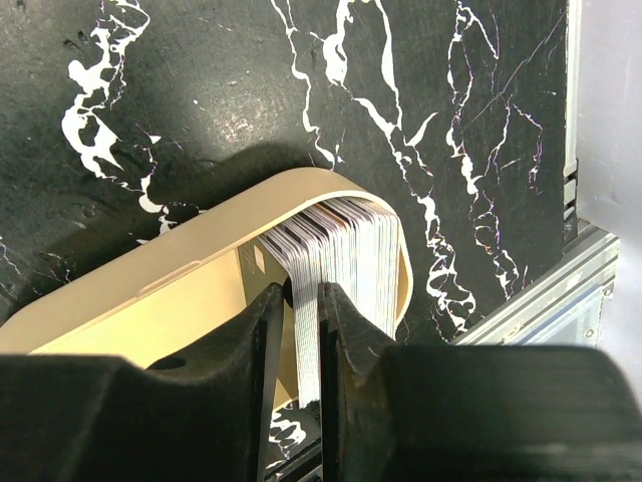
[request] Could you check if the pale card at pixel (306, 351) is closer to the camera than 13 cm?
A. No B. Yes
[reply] A. No
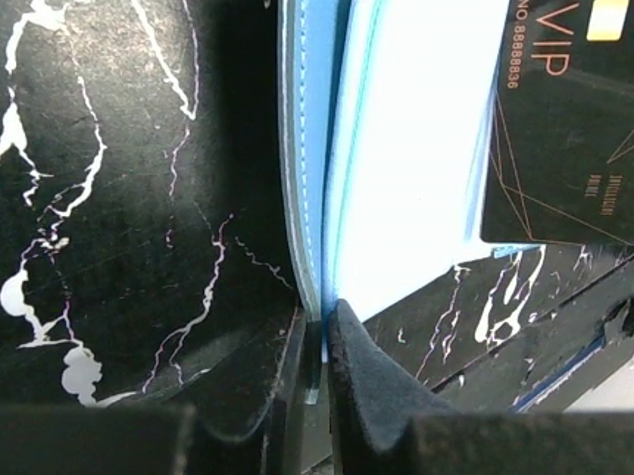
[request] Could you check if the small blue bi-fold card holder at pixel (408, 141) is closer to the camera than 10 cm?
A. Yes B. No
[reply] B. No
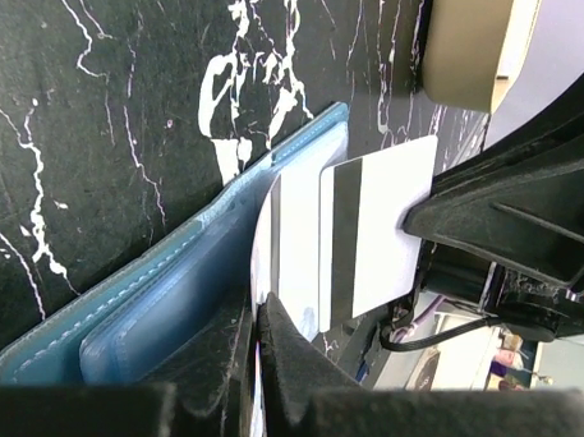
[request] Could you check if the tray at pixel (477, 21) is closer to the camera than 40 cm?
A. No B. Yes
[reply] B. Yes
